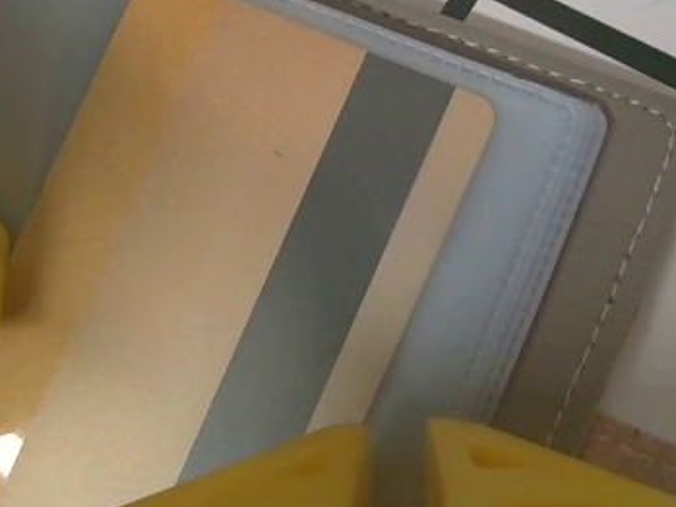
Which side of the frame, left or right, is free of the tan-gold credit card @ (225, 250)?
1. left
2. right
-> 2
With x growing to the right, is centre_x minus the tan-gold credit card @ (225, 250)'s x less than zero?
1. no
2. yes
-> 1
